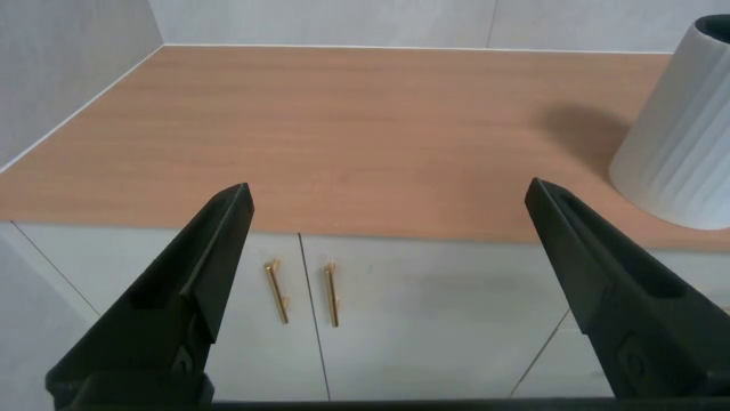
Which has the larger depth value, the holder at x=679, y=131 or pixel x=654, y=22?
Pixel x=654, y=22.
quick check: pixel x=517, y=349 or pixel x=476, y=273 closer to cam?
Pixel x=476, y=273.
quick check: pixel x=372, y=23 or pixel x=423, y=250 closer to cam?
Pixel x=423, y=250.
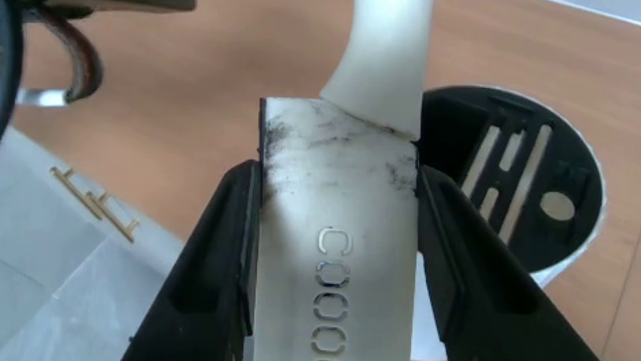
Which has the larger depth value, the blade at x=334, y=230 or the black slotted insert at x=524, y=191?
The black slotted insert.
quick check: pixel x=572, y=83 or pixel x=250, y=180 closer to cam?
Pixel x=250, y=180.
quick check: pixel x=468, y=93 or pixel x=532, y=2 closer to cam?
Pixel x=468, y=93.
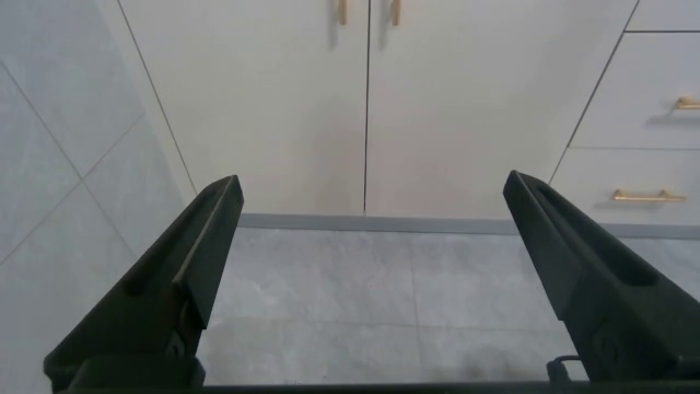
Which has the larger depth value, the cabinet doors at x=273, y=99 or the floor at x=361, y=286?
The floor.
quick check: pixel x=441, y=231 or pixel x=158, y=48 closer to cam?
Pixel x=158, y=48.
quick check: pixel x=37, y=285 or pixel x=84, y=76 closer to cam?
Pixel x=37, y=285.
